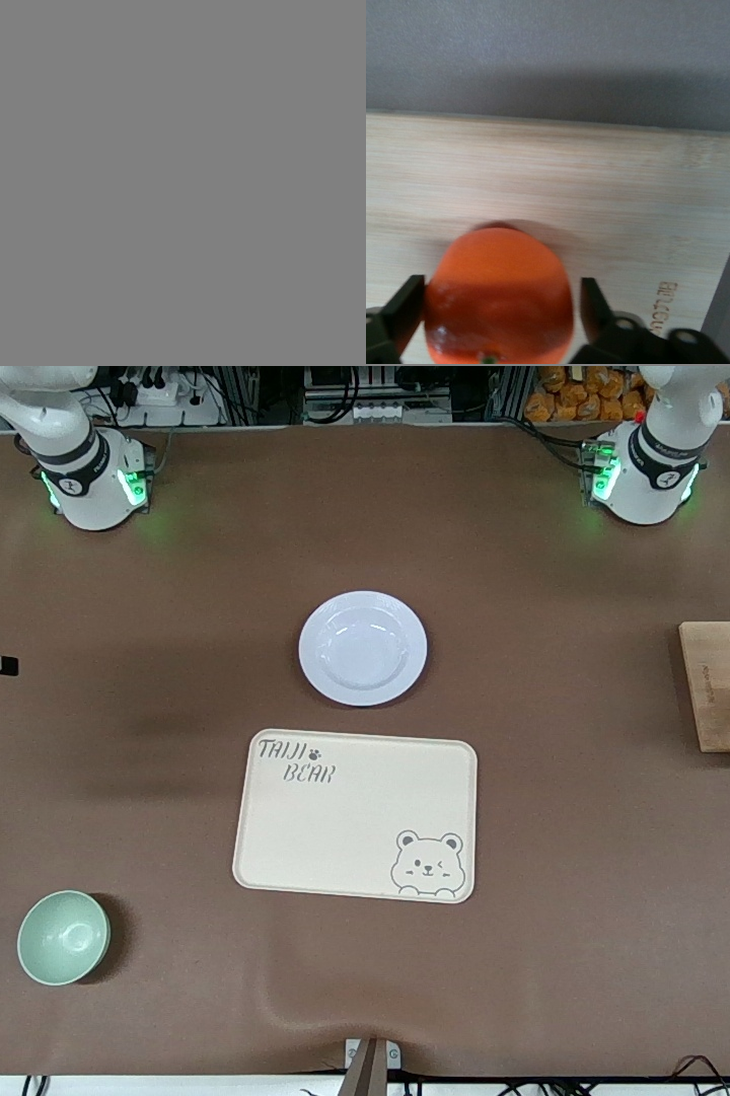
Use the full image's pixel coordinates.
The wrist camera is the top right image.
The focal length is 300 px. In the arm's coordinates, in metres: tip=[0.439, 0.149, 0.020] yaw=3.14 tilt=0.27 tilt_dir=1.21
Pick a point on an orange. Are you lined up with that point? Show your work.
Orange: at (498, 296)
Where the gripper would land: (506, 280)
Offset right in the picture: about 0.005 m (measured parallel to the ground, though from here the point appears left of the landing spot)
Offset up in the picture: about 0.028 m (measured parallel to the ground, though from here the point appears below the landing spot)
Picture right, in the arm's axes = (cos(yaw), sin(yaw)) = (cos(3.14), sin(3.14)) = (-1.000, 0.002)
Picture up, in the arm's axes = (-sin(yaw), cos(yaw)) = (-0.002, -1.000)
Move = offset right * picture right + offset up * picture up = 0.005 * (-1.000, 0.002) + 0.028 * (-0.002, -1.000) = (-0.005, -0.028) m
Target = tip + move = (0.439, 0.149) + (-0.005, -0.028) = (0.434, 0.121) m
Length of the move = sqrt((-0.005)^2 + (-0.028)^2) = 0.028 m
Lined up (within 0.02 m)? 0.028 >= 0.02, so no
